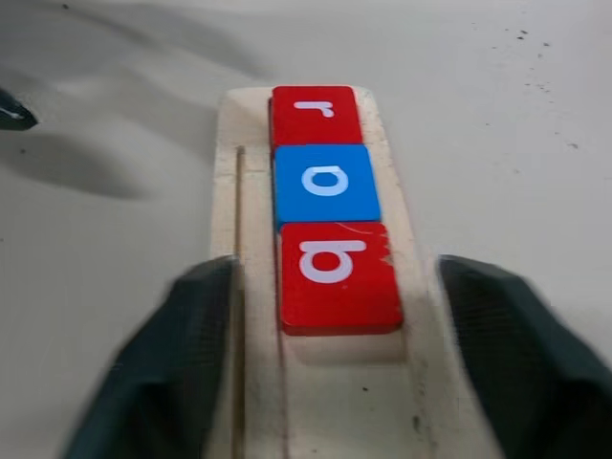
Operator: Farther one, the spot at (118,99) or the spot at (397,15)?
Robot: The spot at (397,15).
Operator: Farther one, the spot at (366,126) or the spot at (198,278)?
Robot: The spot at (366,126).
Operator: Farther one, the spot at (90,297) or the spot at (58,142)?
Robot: The spot at (58,142).
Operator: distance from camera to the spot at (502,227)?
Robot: 12.2 centimetres.
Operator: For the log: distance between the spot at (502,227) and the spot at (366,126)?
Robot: 5.9 centimetres.
